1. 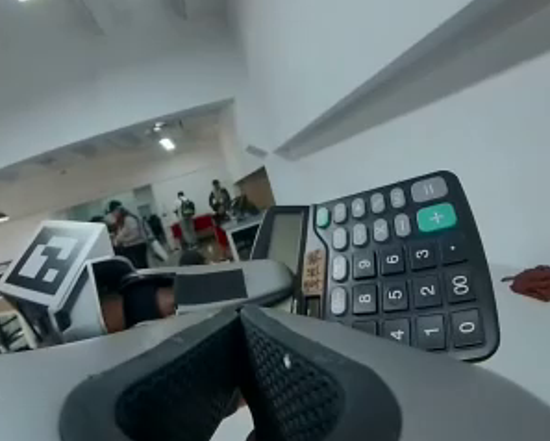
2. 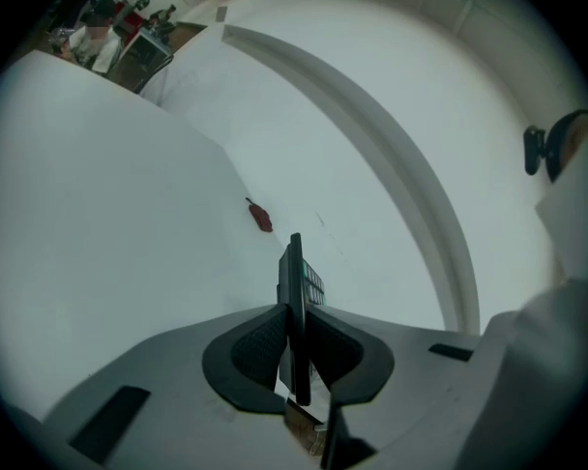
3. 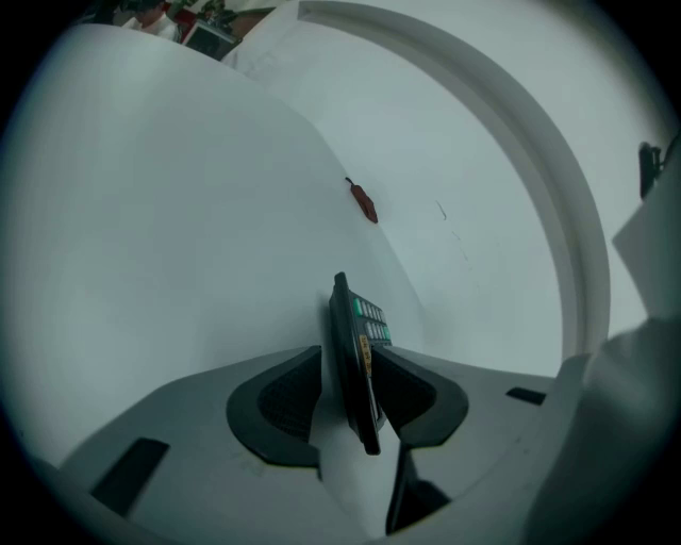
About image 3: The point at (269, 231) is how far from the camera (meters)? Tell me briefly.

Roughly 0.16 m from the viewpoint.

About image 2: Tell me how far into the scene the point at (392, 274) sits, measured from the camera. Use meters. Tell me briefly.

0.60 m.

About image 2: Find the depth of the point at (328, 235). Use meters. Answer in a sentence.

The camera is 0.67 m from the point at (328, 235).

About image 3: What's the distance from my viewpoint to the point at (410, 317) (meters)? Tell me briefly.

Roughly 0.41 m from the viewpoint.

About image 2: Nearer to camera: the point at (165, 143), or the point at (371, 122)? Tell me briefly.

The point at (165, 143), it seems.

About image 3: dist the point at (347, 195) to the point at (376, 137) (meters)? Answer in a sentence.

The distance is about 0.34 m.

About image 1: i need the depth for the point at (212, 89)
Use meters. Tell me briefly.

Estimated at 2.35 m.

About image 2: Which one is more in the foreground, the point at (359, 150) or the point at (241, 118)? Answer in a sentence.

I'd say the point at (359, 150).

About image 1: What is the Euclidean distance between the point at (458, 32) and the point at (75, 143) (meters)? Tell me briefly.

Close to 2.73 m.

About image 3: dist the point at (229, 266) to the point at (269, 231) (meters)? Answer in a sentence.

The distance is about 0.07 m.

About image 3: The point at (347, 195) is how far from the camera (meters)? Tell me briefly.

0.46 m from the camera.

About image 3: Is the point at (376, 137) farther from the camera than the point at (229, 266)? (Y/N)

Y.

